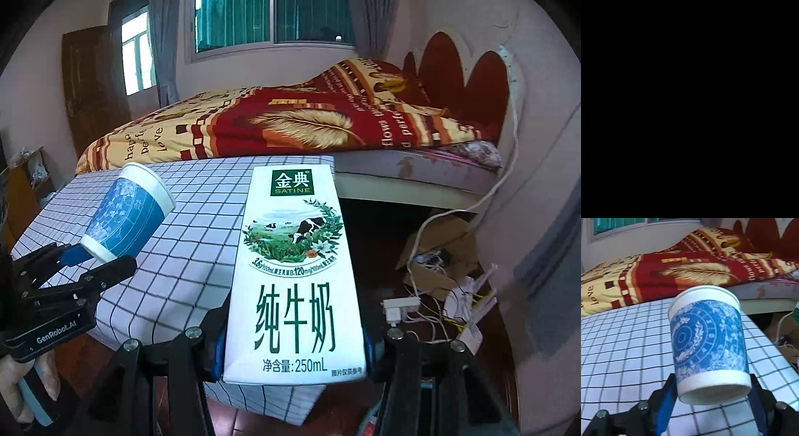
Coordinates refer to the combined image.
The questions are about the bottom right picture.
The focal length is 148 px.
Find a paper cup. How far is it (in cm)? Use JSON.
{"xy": [708, 341], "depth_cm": 9.2}
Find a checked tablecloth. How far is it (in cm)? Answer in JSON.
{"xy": [594, 363], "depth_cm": 28.5}
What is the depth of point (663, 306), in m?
0.510
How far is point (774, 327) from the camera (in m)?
1.053
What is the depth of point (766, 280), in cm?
72.0
